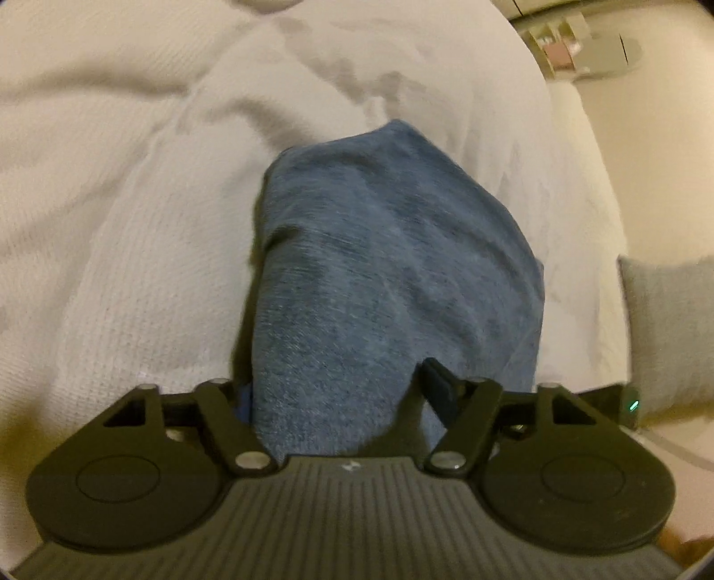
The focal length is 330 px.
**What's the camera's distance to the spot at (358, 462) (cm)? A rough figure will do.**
6 centimeters

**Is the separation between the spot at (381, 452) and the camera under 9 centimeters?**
no

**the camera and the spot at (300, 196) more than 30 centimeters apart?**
no

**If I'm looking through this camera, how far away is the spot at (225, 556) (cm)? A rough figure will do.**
4 centimeters

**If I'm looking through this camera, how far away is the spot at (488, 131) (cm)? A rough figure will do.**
30 centimeters

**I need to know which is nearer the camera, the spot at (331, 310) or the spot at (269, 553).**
the spot at (269, 553)

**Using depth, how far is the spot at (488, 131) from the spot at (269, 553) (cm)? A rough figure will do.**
37 centimeters

